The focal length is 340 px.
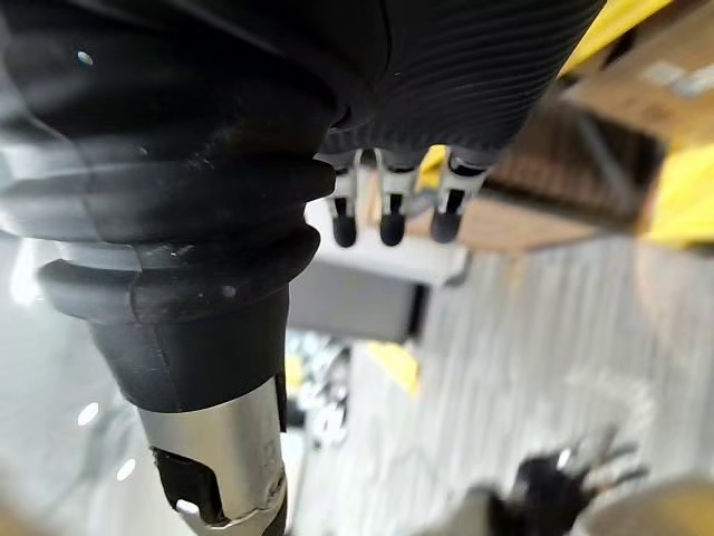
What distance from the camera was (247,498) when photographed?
9.1 centimetres

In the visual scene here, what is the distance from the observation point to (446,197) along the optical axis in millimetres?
157

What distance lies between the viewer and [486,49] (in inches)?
2.52

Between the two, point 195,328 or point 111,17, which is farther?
point 195,328

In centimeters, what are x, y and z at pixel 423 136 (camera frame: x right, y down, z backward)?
(2.1, -3.9, -9.3)

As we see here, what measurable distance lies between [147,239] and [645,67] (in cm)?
56.6

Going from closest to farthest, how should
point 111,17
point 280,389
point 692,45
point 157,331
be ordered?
1. point 111,17
2. point 157,331
3. point 280,389
4. point 692,45

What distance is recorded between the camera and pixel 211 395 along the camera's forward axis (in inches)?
2.91

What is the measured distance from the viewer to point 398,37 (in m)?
0.060

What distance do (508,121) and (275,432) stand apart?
0.343ft

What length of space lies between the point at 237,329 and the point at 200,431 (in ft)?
0.092

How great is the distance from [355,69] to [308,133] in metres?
0.014

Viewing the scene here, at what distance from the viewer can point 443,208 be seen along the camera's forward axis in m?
0.165

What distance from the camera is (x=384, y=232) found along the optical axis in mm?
192

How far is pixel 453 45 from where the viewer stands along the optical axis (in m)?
0.062

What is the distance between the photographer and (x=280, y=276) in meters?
0.069

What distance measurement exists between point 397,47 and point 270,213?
38 millimetres

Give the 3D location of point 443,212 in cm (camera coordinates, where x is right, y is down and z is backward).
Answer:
(4.7, -3.4, -16.9)

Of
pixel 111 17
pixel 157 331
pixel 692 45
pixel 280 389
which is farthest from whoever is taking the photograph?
pixel 692 45

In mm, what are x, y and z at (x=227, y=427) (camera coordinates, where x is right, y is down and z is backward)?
(-29, 34, -80)

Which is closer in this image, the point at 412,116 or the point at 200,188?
the point at 200,188

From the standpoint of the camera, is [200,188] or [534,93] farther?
[534,93]
